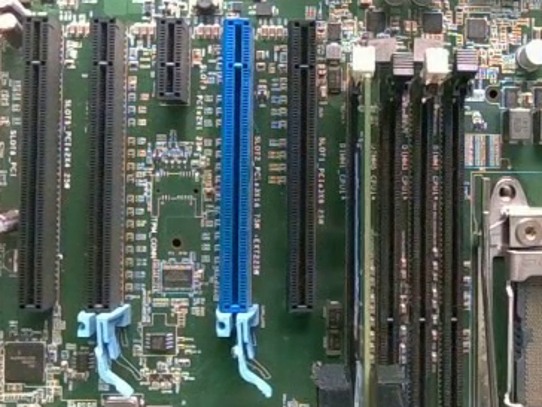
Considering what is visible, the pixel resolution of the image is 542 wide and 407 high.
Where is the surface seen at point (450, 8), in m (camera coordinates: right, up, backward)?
(0.060, 0.065, -0.187)

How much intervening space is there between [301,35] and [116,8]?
0.202 feet

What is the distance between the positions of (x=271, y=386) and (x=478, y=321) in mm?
70

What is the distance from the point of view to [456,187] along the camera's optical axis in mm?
186

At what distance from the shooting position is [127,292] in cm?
19.5

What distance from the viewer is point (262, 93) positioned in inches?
7.52

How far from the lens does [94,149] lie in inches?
7.47

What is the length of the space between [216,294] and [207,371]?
25mm

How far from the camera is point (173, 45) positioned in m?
0.185

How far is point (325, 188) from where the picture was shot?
0.191m

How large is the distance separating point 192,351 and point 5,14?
12.1cm

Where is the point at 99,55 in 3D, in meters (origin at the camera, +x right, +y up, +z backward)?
(-0.053, 0.046, -0.185)

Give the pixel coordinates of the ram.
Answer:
(370, 246)

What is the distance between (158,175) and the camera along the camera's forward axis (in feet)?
0.635

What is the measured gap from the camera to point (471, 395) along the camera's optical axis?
189 mm
